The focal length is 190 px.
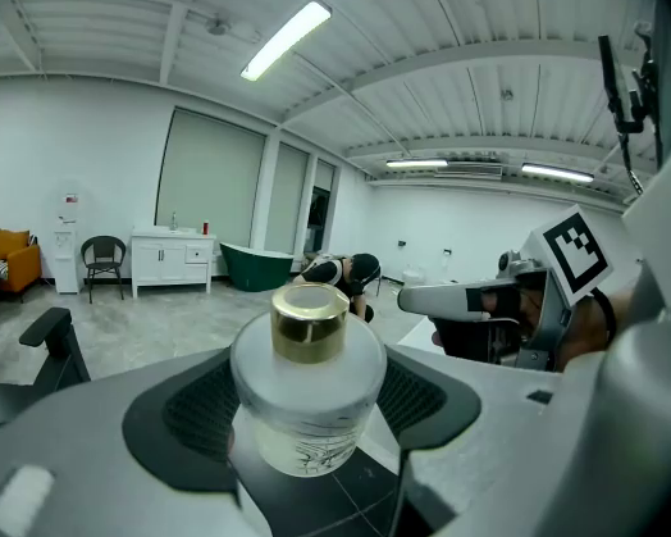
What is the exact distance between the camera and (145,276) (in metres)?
1.597

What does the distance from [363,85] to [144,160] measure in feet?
9.456

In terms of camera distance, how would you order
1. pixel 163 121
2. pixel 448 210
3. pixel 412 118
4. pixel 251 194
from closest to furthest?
pixel 163 121 < pixel 412 118 < pixel 251 194 < pixel 448 210

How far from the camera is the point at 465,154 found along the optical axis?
3053mm

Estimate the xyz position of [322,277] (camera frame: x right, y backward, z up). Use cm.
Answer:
(-8.7, -126.8, -6.0)

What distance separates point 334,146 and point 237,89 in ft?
7.303

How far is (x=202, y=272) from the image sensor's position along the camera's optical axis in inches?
84.23

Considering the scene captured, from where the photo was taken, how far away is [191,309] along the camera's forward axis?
1.783 meters

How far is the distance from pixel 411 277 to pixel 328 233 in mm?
2137

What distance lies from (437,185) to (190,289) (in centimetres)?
544.5

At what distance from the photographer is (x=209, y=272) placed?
2205mm

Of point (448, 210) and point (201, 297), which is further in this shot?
point (448, 210)

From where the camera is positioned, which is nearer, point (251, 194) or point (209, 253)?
point (209, 253)

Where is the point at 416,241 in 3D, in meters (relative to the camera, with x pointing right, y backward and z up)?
(2.048, -4.718, 0.655)

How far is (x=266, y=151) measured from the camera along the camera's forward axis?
9.354 ft

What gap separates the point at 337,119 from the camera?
8.782ft

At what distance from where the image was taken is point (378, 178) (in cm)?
499.3

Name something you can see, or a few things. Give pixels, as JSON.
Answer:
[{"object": "bottle", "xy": [309, 380]}]
